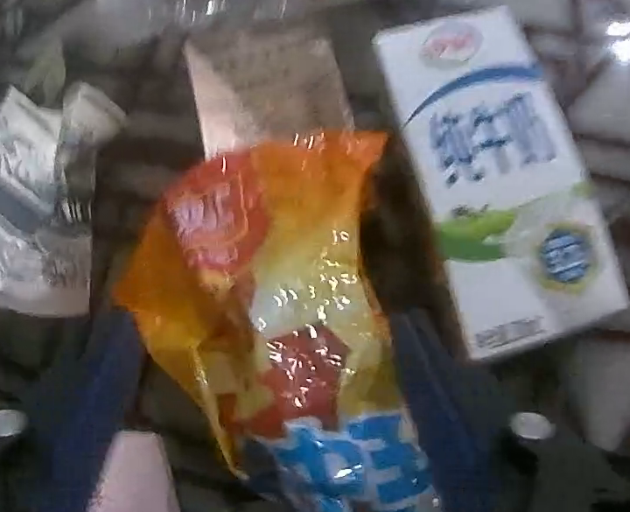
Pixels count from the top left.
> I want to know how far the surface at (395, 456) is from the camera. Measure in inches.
Roughly 4.9 inches from the viewpoint.
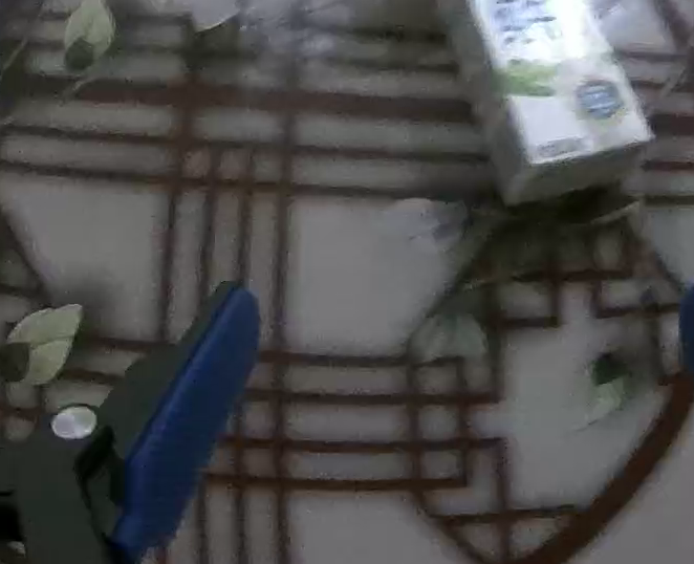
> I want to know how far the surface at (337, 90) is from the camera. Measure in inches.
Roughly 10.1 inches from the viewpoint.
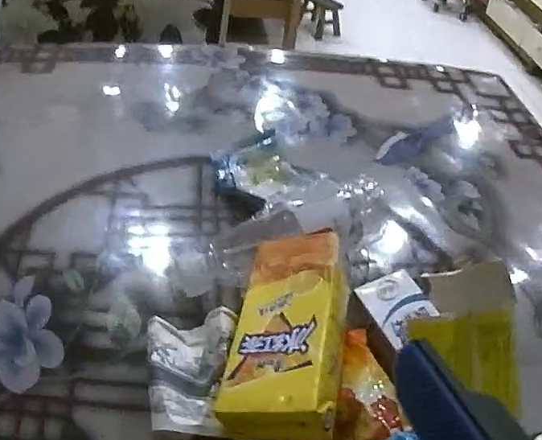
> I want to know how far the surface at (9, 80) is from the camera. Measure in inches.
Roughly 21.0 inches from the viewpoint.
